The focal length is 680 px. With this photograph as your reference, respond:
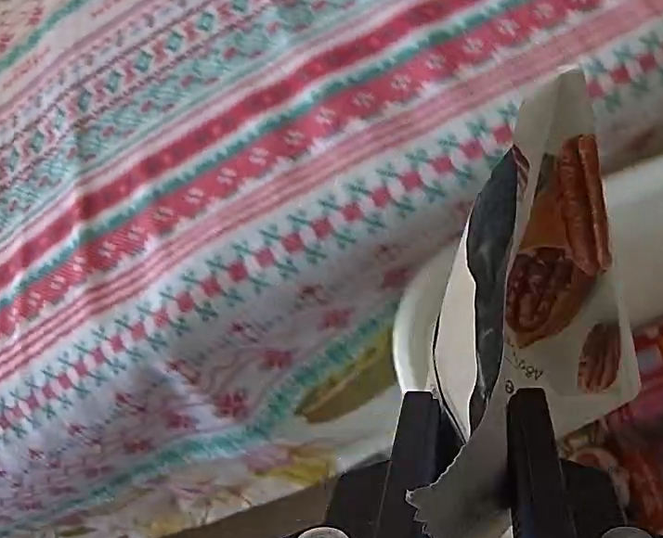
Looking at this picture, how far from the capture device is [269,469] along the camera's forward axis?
365 millimetres

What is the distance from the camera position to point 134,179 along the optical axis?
280 mm

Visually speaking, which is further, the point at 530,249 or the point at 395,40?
the point at 395,40

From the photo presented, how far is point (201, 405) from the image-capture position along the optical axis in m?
0.275

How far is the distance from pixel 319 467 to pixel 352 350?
0.108 m

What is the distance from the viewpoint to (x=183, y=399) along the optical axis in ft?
0.893

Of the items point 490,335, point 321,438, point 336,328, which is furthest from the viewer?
point 321,438

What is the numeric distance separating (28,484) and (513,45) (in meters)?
0.283

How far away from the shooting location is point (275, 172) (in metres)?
0.247

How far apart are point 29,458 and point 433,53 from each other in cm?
24.0

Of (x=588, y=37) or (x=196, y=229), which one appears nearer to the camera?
(x=588, y=37)

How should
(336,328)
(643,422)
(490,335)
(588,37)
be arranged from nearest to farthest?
(490,335), (588,37), (336,328), (643,422)

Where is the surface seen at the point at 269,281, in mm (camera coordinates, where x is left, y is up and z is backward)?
(21, -4, -238)

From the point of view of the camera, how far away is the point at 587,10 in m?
0.223

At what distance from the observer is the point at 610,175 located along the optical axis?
0.248 meters

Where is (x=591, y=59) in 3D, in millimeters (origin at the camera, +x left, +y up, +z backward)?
(-86, 71, -214)

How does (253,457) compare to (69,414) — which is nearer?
(69,414)

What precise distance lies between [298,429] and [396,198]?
149 mm

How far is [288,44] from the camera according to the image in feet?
0.903

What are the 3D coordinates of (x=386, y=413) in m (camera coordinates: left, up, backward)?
(-0.027, -0.074, -0.350)

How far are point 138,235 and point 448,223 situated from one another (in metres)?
0.120

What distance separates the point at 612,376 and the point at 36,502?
11.84 inches

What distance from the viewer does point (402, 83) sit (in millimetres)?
243
